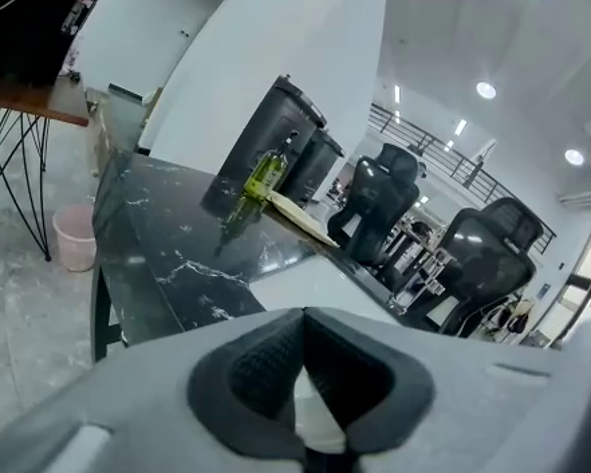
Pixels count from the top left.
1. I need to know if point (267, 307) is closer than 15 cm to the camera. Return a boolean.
False
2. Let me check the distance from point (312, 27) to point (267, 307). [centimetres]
106 cm
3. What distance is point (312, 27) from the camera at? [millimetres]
607 mm
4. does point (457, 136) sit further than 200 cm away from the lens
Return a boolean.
True
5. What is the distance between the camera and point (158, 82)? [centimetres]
264 cm
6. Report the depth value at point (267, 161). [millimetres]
425 mm
